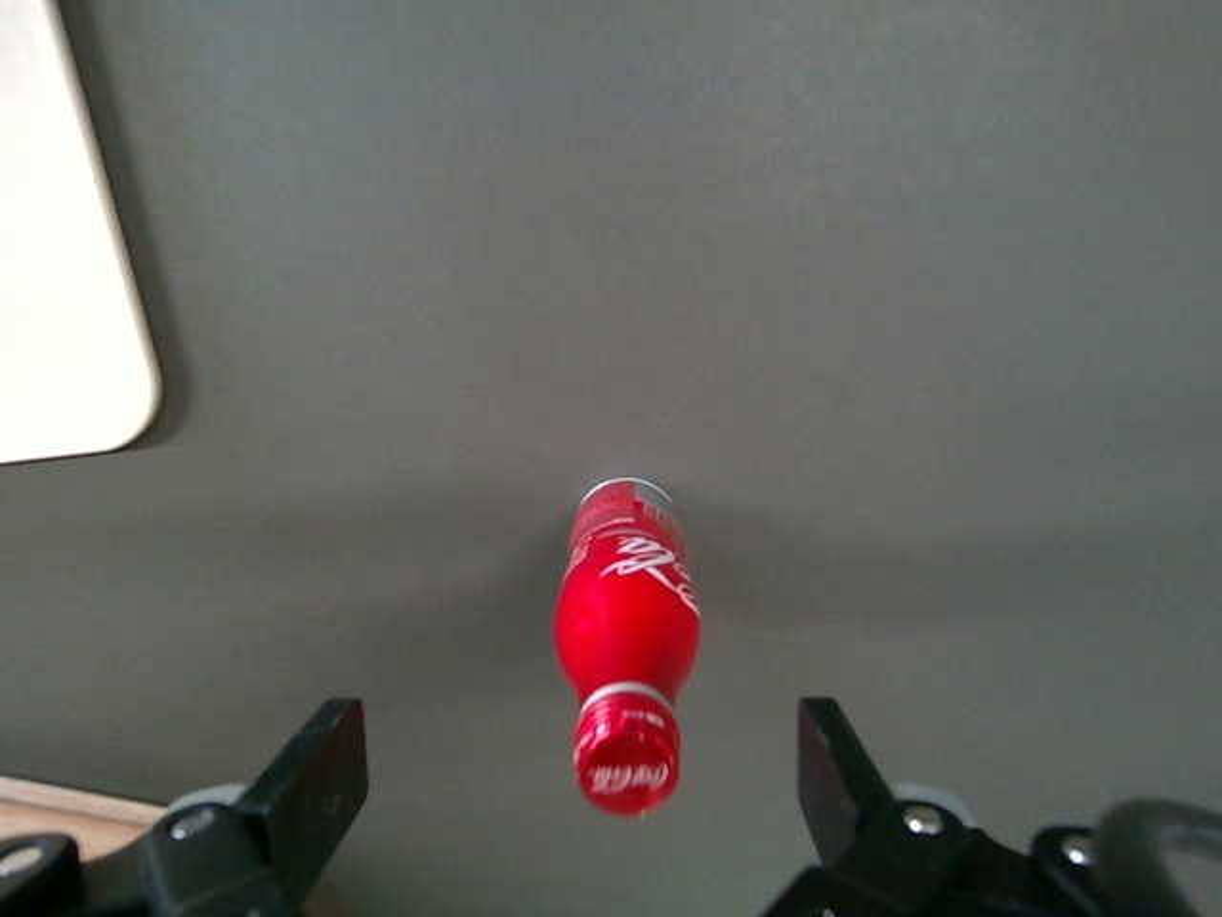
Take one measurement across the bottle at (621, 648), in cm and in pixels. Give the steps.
Real size: about 4.3 cm
Edge pixels: (556, 648), (697, 648)
Size in pixels = 697 - 556 = 141 px
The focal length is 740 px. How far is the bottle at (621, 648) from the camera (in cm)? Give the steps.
Depth = focal length * real size / size in pixels = 740 * 4.3 / 141 = 22.6 cm
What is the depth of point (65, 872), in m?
0.10
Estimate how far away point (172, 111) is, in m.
0.31
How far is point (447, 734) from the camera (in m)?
0.38
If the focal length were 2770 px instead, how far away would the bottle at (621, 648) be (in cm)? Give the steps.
Depth = focal length * real size / size in pixels = 2770 * 4.3 / 141 = 84.5 cm
